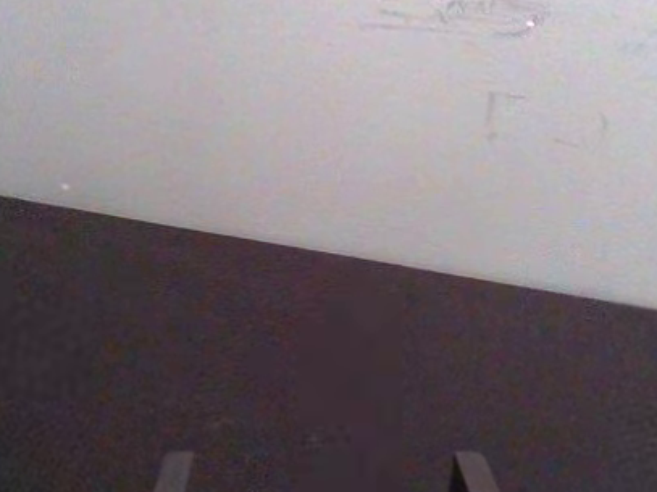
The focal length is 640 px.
Estimate the true distance between pixel (288, 50) and pixel (651, 87). I need it in inches.
=> around 7.5 in
Estimate the true distance between pixel (318, 246) and pixel (393, 66). I need it in inches.
=> around 4.7 in
Estimate the true distance between pixel (654, 466) and pixel (554, 31). I need it in inches.
=> around 8.5 in
Is pixel (381, 476) more remote from the camera than pixel (288, 50)? Return a boolean.
=> false
How much farther from the camera is pixel (318, 246) than pixel (651, 87) (inches)?
=> around 2.6 in
What's the camera's distance to pixel (554, 31) (inches)?
=> around 13.1 in
Guess how far pixel (654, 466) is from the lens. I need it in inches.
=> around 11.5 in
